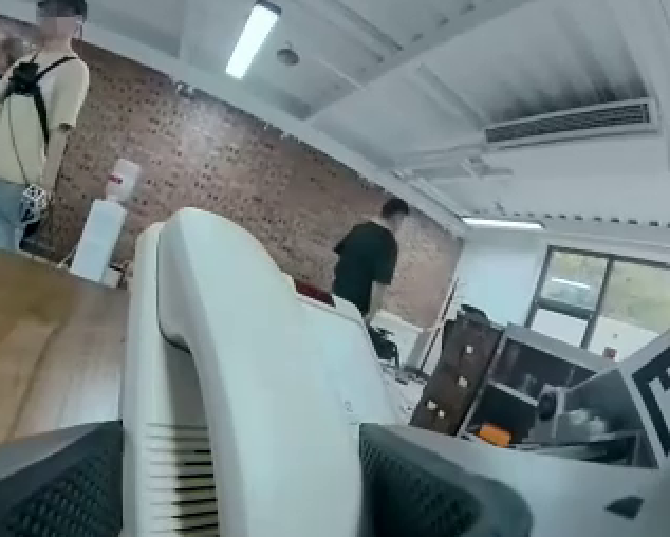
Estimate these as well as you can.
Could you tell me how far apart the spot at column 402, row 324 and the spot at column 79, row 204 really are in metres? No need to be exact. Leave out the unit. 4.3
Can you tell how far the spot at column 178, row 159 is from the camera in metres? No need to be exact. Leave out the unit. 3.1
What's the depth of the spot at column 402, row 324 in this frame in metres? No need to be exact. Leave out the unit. 4.4
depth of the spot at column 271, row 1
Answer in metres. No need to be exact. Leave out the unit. 1.9
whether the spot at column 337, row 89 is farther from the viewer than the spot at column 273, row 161 no
